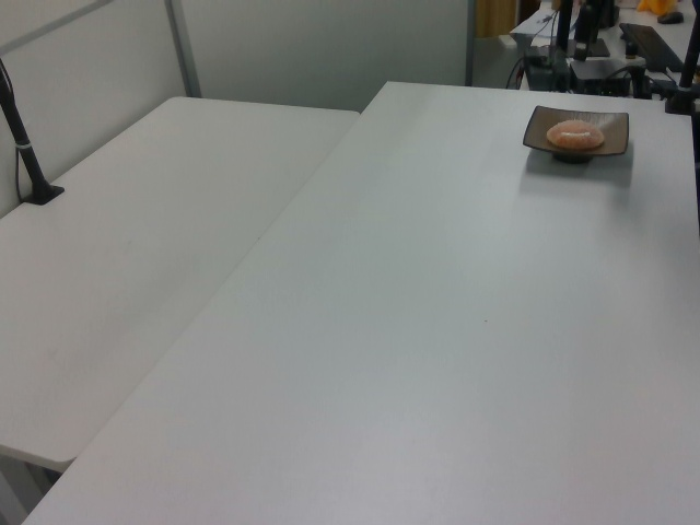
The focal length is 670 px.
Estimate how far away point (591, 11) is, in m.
1.16
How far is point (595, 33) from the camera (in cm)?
128.2
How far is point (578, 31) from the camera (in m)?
1.18
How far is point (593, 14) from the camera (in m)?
1.16
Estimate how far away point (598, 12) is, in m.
1.19
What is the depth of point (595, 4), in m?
1.17
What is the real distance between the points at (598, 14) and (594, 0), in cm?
3.1
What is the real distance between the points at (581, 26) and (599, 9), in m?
0.06
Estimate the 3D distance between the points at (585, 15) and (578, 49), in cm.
6.8
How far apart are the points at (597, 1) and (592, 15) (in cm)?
3.7
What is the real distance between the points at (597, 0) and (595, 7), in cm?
1.2
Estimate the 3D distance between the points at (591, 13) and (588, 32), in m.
0.03
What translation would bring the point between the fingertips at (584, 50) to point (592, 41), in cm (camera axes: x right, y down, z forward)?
2.4, -2.7, 2.6
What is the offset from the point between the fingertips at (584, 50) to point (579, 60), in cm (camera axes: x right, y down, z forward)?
-2.2, 2.9, -3.3
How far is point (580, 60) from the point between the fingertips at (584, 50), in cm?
4.9
